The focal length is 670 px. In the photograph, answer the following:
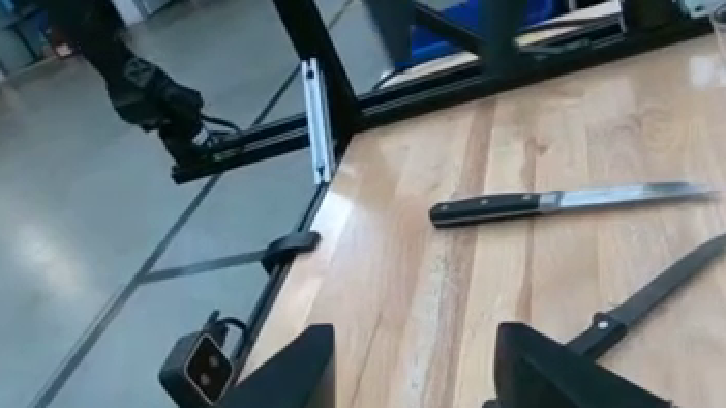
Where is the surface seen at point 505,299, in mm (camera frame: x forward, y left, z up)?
(478, -102, -68)

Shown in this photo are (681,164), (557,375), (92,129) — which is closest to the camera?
(557,375)

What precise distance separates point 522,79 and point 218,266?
6.536ft

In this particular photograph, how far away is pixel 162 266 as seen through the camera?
2.76m

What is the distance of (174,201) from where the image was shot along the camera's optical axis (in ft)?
10.85

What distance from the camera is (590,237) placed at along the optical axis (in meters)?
0.50

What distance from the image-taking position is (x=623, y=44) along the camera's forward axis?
71.6cm

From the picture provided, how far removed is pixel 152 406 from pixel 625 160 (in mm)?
1776

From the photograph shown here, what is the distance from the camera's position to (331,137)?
32.15 inches

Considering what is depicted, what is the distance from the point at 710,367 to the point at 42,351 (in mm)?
2657

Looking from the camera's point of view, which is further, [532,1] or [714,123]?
[714,123]

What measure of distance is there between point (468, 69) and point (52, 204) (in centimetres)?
385.9

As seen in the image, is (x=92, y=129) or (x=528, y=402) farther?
(x=92, y=129)

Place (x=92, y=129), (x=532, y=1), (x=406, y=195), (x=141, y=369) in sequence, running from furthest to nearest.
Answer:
(x=92, y=129)
(x=141, y=369)
(x=406, y=195)
(x=532, y=1)

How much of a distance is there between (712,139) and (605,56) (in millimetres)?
217

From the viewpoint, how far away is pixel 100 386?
2.19m

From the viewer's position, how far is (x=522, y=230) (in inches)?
21.21

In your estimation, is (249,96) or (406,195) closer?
(406,195)

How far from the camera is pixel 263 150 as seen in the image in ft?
2.94

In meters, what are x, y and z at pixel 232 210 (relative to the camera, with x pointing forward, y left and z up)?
(2.974, 0.582, -0.030)

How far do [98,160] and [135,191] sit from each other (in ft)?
3.21

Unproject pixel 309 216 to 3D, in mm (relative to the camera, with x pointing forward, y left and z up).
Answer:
(709, 57, -14)

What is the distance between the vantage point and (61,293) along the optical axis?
2.94 metres
